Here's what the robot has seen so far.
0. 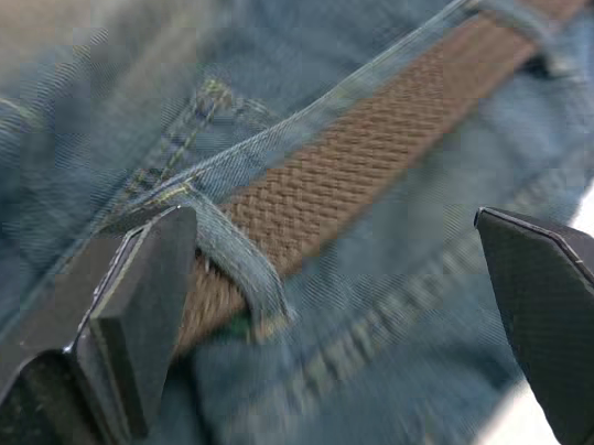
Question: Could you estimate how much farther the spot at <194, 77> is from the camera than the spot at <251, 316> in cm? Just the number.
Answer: 3.4

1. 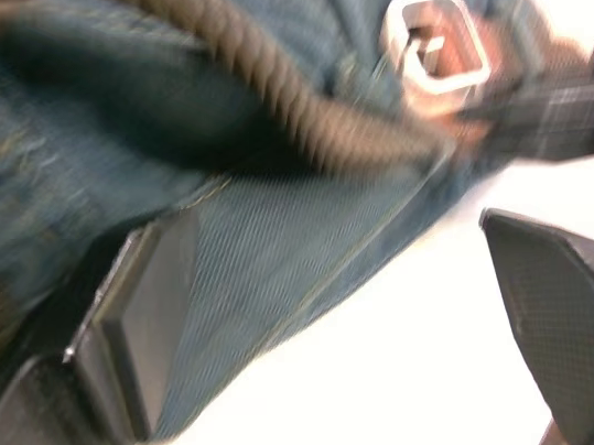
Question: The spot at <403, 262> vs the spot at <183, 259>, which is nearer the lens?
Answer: spot at <183, 259>

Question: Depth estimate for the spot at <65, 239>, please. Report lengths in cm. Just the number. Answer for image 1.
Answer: 7.9

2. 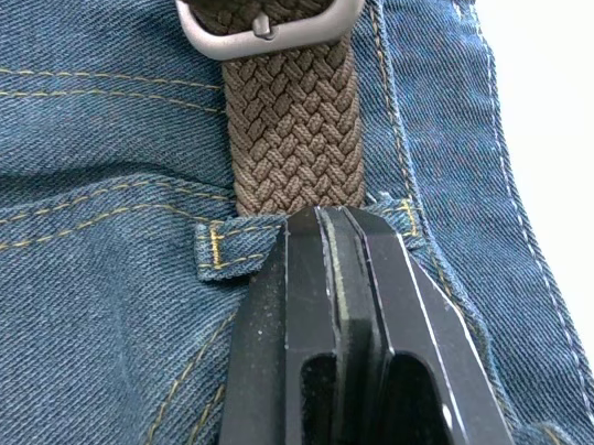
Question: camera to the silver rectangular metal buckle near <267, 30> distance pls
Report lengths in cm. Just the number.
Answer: 8.7

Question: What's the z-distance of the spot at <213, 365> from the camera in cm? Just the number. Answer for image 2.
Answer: 6.8

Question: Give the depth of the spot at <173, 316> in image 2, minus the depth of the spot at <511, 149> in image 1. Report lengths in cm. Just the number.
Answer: -8.1

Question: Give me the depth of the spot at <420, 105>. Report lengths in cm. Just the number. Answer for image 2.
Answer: 11.6

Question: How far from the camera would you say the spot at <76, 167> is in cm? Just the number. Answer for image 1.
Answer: 8.0

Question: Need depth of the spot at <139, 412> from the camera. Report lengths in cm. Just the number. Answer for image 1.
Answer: 6.4

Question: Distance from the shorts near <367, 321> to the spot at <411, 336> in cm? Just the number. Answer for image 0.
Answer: 1.6

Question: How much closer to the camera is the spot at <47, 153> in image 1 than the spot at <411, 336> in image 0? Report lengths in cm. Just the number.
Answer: 6.6

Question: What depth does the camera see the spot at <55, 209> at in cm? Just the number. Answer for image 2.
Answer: 9.3

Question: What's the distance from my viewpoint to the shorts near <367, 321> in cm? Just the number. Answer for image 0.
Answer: 14.0

